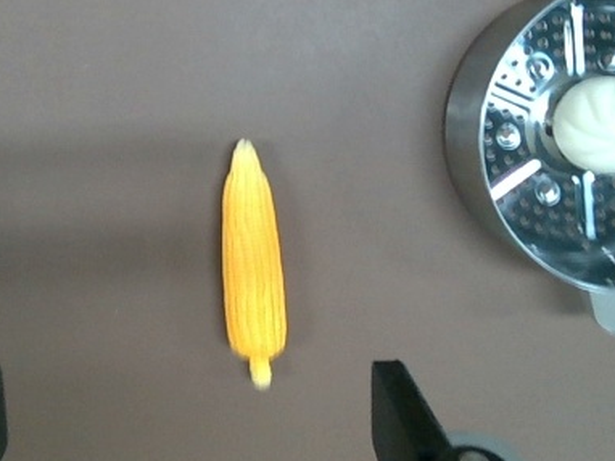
I need the approach-axis distance from the fingertips to the corn. Measure in inches. Roughly is fine. Just the number.

13

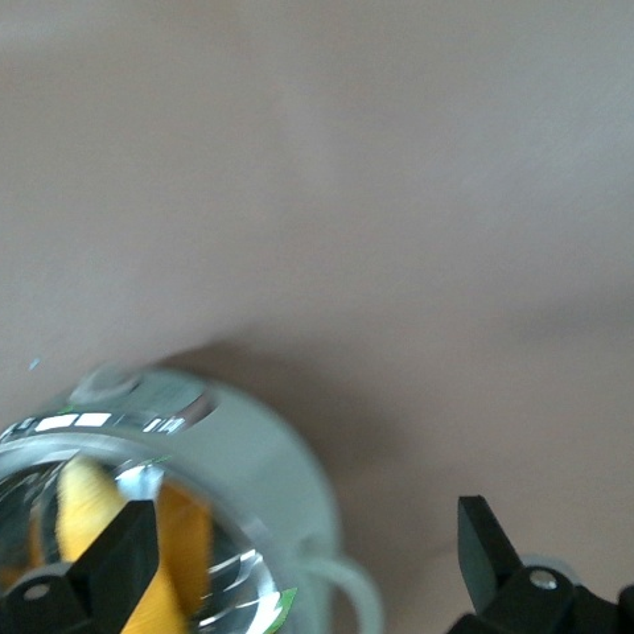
I need the approach-axis distance from the fingertips to the lid. Measure in inches. Roughly is fine. Just the number.

5

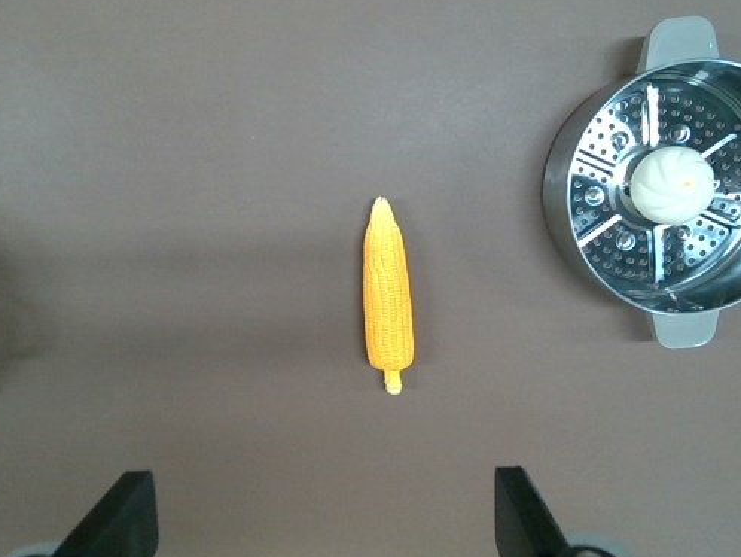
I need the approach-axis distance from the fingertips to the corn. Measure in inches. Roughly is fine. Just the number.

17

